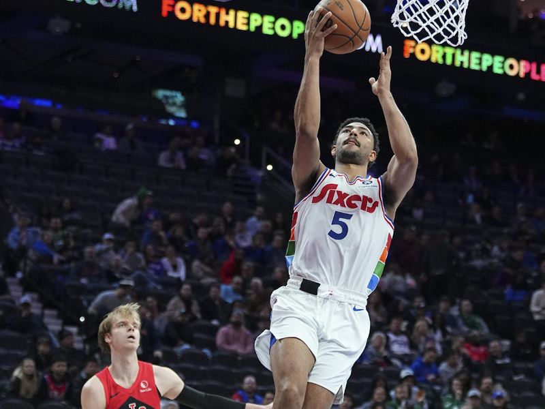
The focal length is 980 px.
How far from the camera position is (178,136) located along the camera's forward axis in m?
20.8

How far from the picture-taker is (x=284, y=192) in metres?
20.0

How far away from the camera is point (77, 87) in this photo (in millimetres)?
27953

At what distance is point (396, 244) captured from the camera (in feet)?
56.6

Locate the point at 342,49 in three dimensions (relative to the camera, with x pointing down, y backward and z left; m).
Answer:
(-0.94, -5.95, -0.42)

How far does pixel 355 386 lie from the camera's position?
41.5 ft

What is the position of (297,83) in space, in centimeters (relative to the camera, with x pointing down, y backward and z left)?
(-302, -2459, -62)

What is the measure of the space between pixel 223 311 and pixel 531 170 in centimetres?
1282

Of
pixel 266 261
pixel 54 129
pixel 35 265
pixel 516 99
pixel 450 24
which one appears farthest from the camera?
pixel 516 99

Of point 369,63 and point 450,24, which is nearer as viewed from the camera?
point 450,24

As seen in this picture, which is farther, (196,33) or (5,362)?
(196,33)

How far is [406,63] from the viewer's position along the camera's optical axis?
1775cm

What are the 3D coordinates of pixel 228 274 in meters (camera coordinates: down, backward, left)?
(1.04, -14.68, 0.66)

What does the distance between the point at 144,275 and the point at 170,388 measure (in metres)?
7.54

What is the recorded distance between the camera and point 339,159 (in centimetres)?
590

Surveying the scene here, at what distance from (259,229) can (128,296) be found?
4861mm

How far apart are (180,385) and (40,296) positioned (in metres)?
7.76

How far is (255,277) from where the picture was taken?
14578 mm

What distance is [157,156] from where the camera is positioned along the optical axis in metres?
20.0

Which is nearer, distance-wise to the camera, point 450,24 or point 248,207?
point 450,24

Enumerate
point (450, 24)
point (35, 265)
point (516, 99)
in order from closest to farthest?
point (450, 24)
point (35, 265)
point (516, 99)

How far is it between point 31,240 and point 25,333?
7.56 feet

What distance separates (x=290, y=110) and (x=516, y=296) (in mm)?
9293
